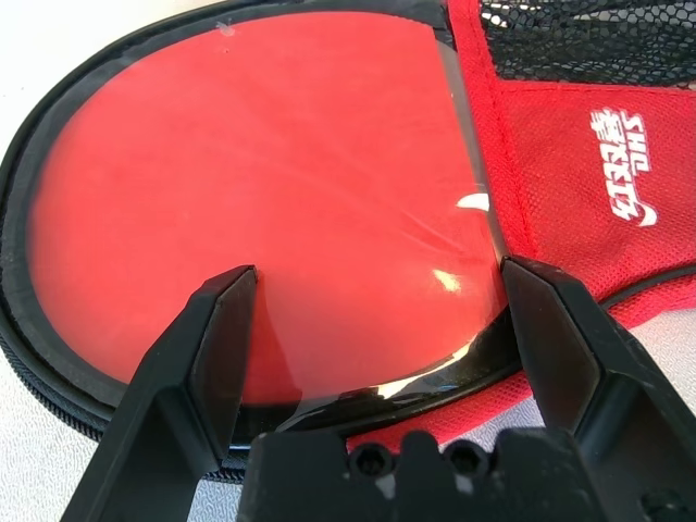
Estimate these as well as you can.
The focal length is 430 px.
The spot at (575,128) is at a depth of 0.128 m.
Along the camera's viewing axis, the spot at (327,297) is 0.117 m out.
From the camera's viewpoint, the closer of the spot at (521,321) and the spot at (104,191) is the spot at (521,321).
